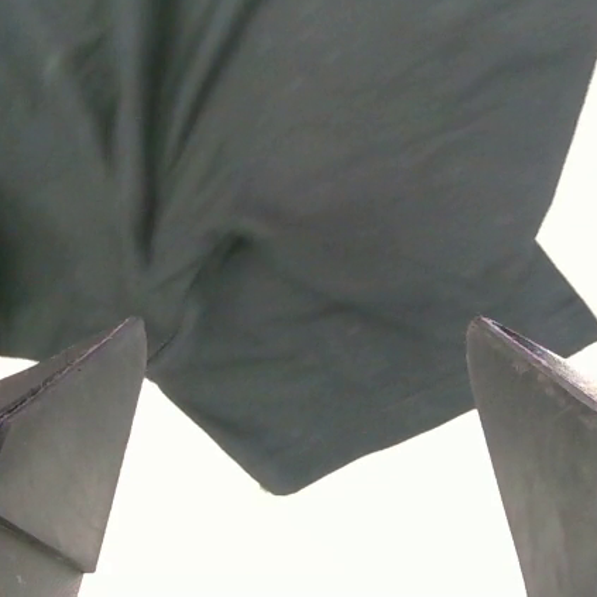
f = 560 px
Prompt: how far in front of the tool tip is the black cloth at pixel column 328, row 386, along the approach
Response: About 4.1 cm

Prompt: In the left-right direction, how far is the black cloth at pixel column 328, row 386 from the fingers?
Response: Right by 1.0 cm

